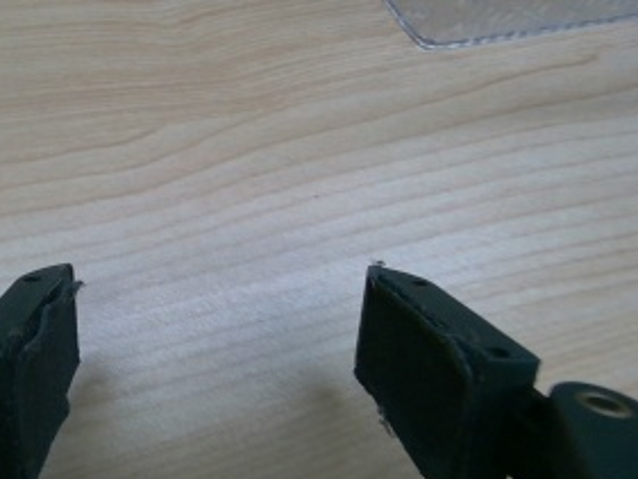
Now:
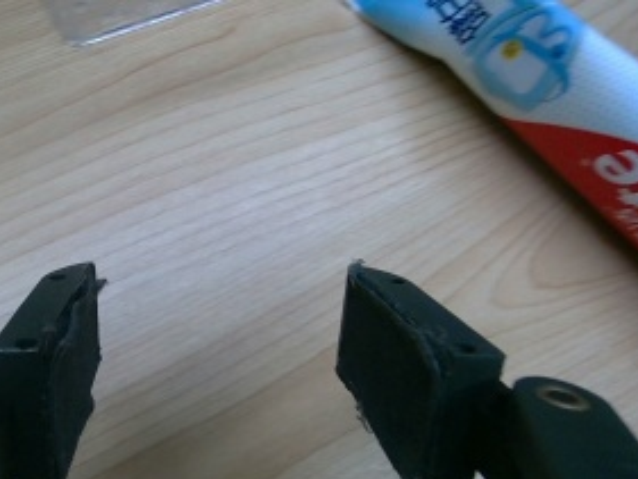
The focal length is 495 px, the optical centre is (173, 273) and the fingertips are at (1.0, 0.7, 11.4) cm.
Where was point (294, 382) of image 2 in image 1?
out of view
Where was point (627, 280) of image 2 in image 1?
out of view
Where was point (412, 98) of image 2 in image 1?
out of view
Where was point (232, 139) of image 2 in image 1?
[615, 167]
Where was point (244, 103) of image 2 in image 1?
[622, 132]
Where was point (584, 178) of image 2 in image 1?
out of view
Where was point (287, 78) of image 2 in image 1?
out of view
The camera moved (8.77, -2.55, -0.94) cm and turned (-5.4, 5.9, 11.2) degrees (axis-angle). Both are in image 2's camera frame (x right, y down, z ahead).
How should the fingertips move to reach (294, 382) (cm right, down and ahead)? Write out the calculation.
In image 1: out of view, so can't triangulate
Depth ≈ 13.3 cm
Right of the camera = (x - centre x) · depth / focal length = (294 - 173) · 13.3 / 495 = 3.3 cm
Down from the camera = (y - centre y) · depth / focal length = (382 - 273) · 13.3 / 495 = 2.9 cm
From the fingertips = (right, down, depth) - fingertips = (3.3, 2.9, 13.3) - (1.0, 0.7, 11.4) = (2.3, 2.2, 1.9) cm
Would the fingertips close on that exact spot? no
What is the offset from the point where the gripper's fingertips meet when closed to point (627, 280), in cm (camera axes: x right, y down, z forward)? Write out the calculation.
In image 1: out of view, so can't triangulate
Depth ≈ 14.8 cm
Right of the camera ≈ 13.8 cm
Down from the camera ≈ 0.2 cm
From the fingertips = (right, down, depth) - fingertips = (13.8, 0.2, 14.8) - (1.0, 0.7, 11.4) = (12.8, -0.5, 3.4) cm
Would the fingertips close on that exact spot? no
